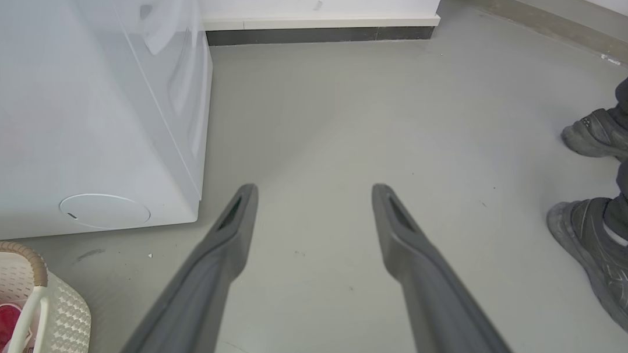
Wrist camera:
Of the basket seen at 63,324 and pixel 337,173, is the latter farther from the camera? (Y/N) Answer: Y
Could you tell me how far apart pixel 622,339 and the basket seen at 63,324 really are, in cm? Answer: ~79.5 cm
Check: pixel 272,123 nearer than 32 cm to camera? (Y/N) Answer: N
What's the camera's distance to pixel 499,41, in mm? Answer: ~978 mm
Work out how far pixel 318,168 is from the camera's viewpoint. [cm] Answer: ~59.1 cm
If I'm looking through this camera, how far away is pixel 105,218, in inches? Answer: ~16.4 in
